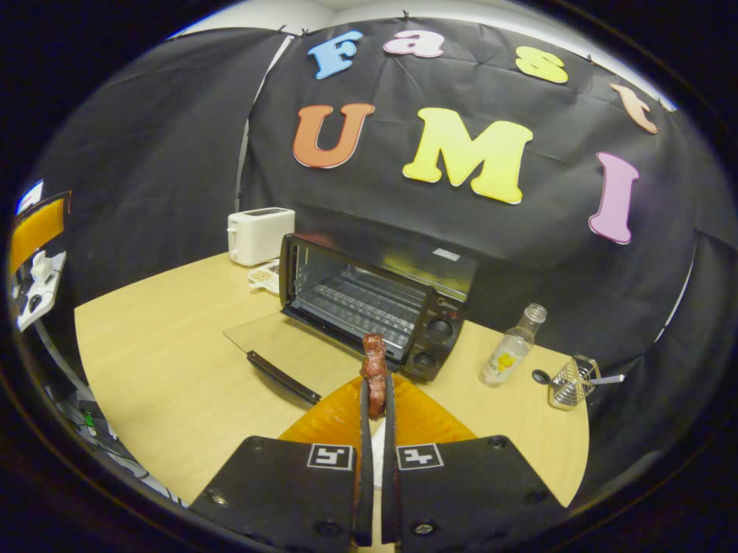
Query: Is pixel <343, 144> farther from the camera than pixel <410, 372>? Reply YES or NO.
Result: YES.
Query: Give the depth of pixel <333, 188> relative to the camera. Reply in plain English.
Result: From the lens, pixel <333, 188> is about 787 mm away.
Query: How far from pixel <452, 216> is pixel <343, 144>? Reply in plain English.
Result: The real-world distance between pixel <343, 144> and pixel <452, 216> is approximately 452 mm.
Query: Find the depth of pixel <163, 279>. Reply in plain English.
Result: Measured from the camera, pixel <163, 279> is 585 mm away.
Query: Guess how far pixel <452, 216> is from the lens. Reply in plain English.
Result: The distance from the camera to pixel <452, 216> is 663 mm.
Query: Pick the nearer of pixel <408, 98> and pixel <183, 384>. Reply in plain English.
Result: When pixel <408, 98> and pixel <183, 384> are compared by distance to the camera, the closer is pixel <183, 384>.
